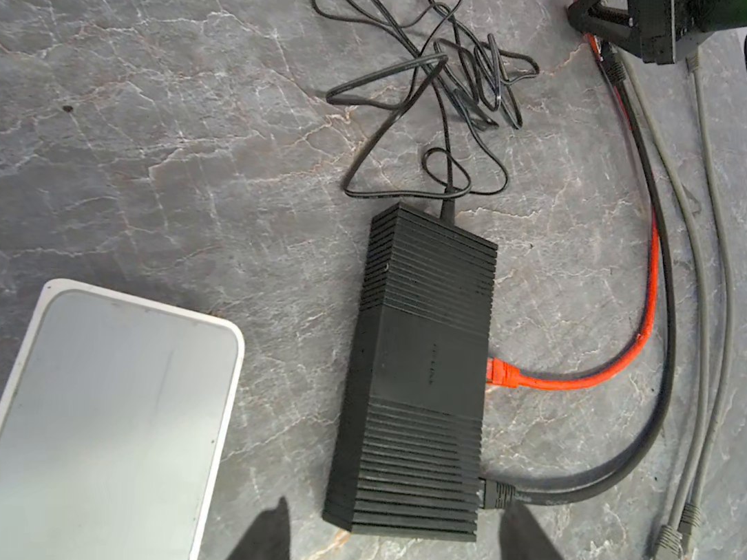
To bring the black ribbed rectangular switch to the white flat rounded box at pixel 87,459, is the motion to the right or to the left in the image? Left
Determine whether the white flat rounded box at pixel 87,459 is down or up from the black ribbed rectangular switch in the image. Down
